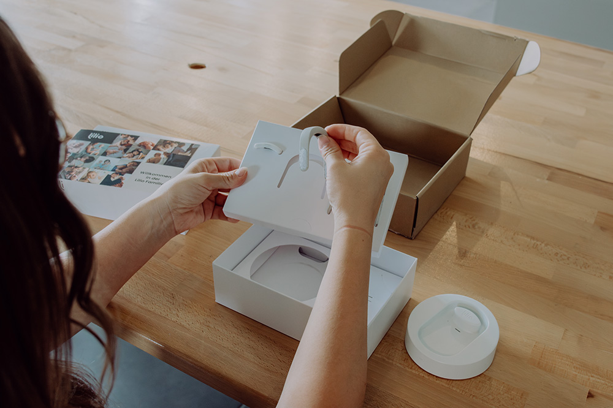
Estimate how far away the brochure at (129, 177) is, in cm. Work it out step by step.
Opposite edges: (77, 132), (217, 155)
Physical size ≈ 27.0 cm
Size in pixels = √((217 - 77)² + (155 - 132)²) = 142 px
Focal length ≈ 500 px
Depth = focal length · physical size / size in pixels = 500 · 27.0 / 142 = 95.1 cm
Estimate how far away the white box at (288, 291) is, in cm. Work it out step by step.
Opposite edges: (212, 263), (403, 308)
Physical size ≈ 28.3 cm
Size in pixels = √((403 - 212)² + (308 - 263)²) = 196 px
Depth = focal length · physical size / size in pixels = 500 · 28.3 / 196 = 72.2 cm
